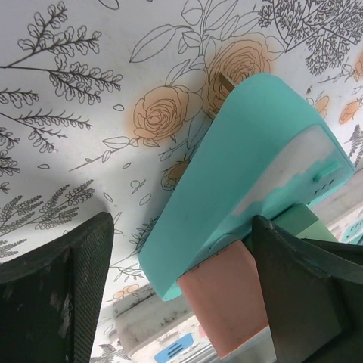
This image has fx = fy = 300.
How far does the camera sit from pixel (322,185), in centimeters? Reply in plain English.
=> Pixel (322,185) sits about 15.9 centimeters away.
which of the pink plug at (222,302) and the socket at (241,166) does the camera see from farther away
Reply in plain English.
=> It would be the pink plug.
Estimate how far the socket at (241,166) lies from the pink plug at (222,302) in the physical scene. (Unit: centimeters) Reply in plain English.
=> Just about 7.4 centimeters.
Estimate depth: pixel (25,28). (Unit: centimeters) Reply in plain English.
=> It's about 8.6 centimeters away.
